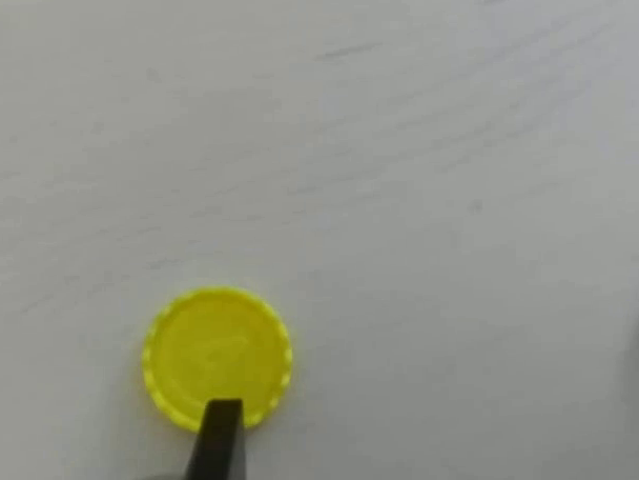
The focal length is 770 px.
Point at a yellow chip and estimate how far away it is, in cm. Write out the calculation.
Location: (219, 346)
Opposite edges: (142, 362), (292, 353)
Size in pixels = sqrt((292 - 142)^2 + (362 - 353)^2) = 150 px
Real size ≈ 3.2 cm
Depth = focal length * real size / size in pixels = 770 * 3.2 / 150 = 16.4 cm
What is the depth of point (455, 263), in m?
0.174
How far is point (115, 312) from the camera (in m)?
0.166
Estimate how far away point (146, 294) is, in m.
0.167
